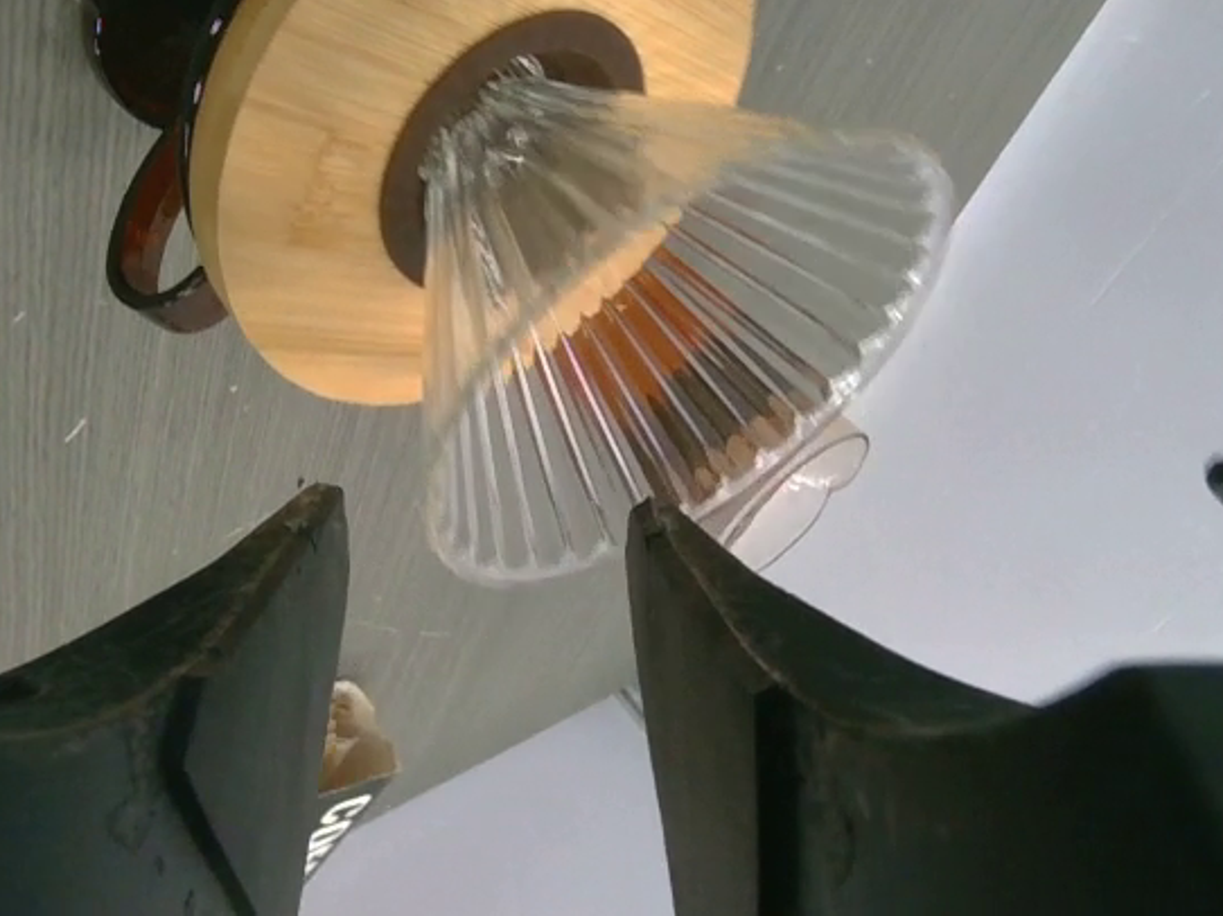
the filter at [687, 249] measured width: 8 cm.
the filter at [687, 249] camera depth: 18 cm.
